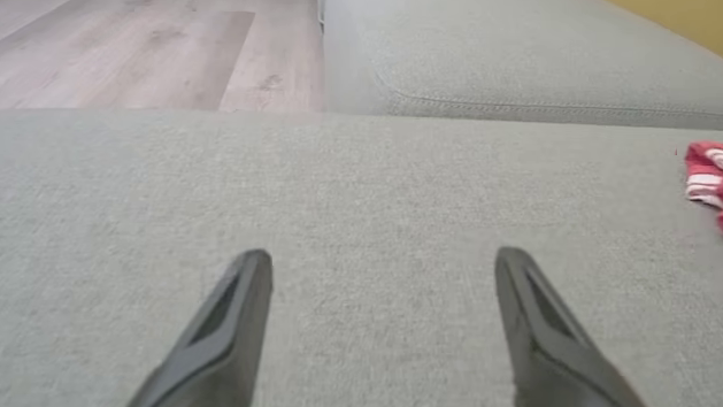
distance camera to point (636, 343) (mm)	211
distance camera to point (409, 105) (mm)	588
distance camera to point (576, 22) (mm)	793
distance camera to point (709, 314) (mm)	227
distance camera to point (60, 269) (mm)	234
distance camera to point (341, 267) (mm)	242
